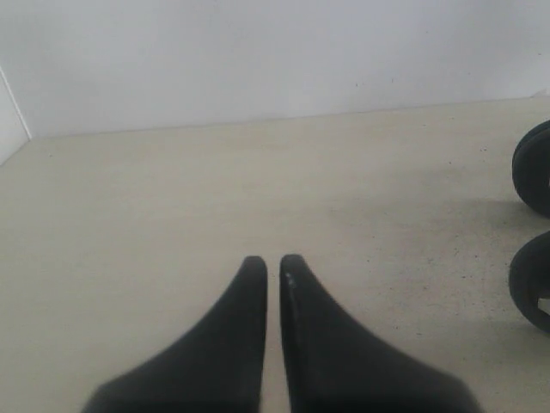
### camera to point column 64, row 77 distance pls
Give it in centimetres.
64.7

### Tell me by how much point column 157, row 170 is farther from the camera than point column 259, row 223. Give it in centimetres.
12.3

### Point column 452, row 226 is it farther from camera than point column 509, row 398?
Yes.

### distance camera point column 87, row 95
Give it in centimetres.
66.4

### i need the depth for point column 455, row 200
Give it in centimetres.
44.8

### How far from point column 259, row 223 is point column 455, row 200 (centimetres)?
20.7

